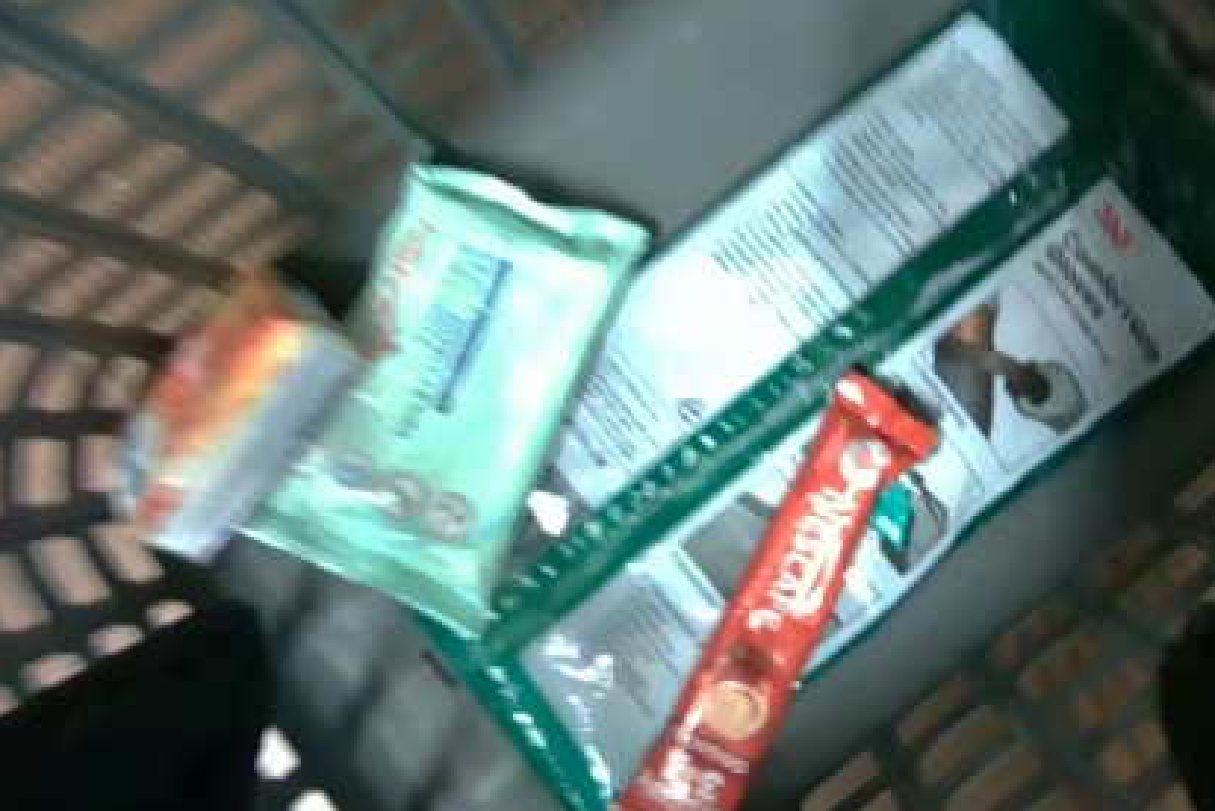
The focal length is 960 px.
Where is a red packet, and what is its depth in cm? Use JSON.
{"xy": [679, 803], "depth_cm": 28.5}
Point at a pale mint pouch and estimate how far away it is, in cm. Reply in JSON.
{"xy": [502, 269], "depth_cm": 28.7}
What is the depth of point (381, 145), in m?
0.28
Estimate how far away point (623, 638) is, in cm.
29.4
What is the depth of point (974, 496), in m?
0.30
